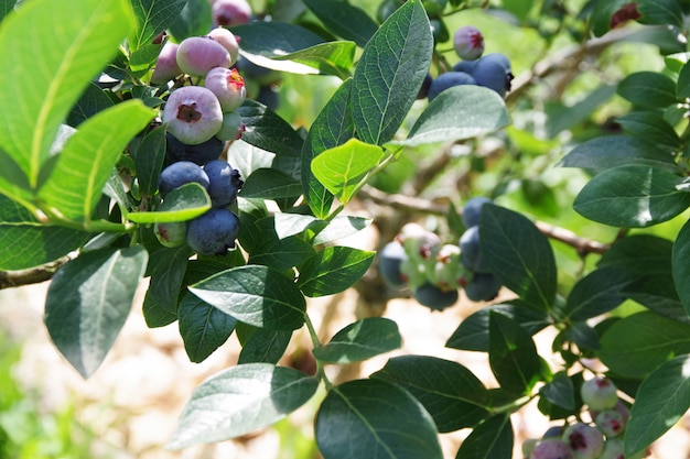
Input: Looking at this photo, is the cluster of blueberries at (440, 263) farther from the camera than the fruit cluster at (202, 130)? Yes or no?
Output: yes
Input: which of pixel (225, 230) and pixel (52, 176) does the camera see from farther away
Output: pixel (225, 230)
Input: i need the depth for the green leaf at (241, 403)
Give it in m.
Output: approximately 0.253 metres
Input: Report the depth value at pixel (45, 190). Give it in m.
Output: approximately 0.234 metres
